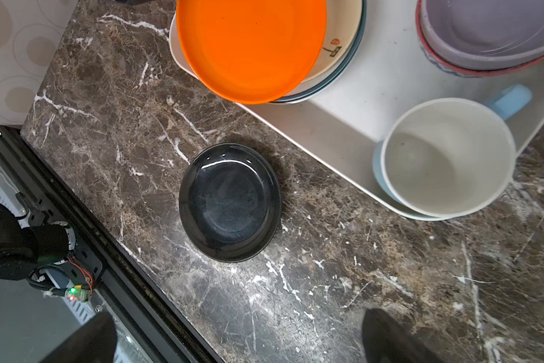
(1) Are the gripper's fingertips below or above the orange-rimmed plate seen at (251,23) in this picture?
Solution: below
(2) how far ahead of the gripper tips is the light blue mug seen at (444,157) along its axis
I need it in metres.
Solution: 0.179 metres
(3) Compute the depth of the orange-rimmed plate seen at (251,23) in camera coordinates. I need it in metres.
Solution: 0.265 metres
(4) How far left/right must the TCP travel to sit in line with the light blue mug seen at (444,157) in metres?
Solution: right 0.212 metres
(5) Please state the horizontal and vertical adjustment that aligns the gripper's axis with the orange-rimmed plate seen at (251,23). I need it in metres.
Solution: right 0.016 metres, up 0.102 metres
